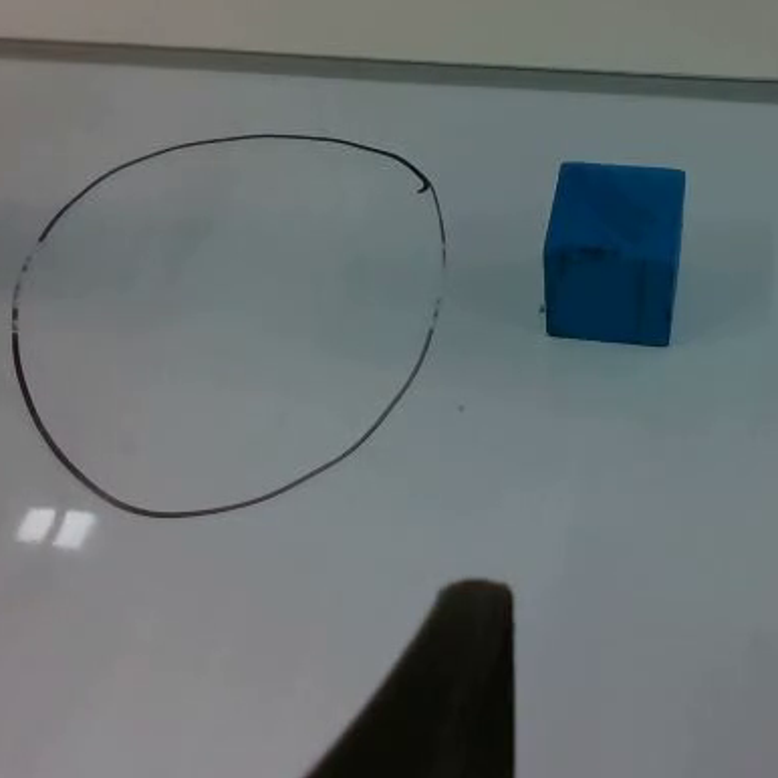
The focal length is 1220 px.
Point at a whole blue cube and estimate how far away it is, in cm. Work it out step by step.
Pixel: (611, 258)
Opposite edges: (603, 339), (620, 166)
Size in pixels = sqrt((620 - 603)^2 + (339 - 166)^2) = 174 px
True size: about 6.6 cm
Distance from the camera = focal length * true size / size in pixels = 1220 * 6.6 / 174 = 46.3 cm
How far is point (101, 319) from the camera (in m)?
0.499
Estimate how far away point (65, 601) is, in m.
0.416
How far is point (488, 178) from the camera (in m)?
0.545
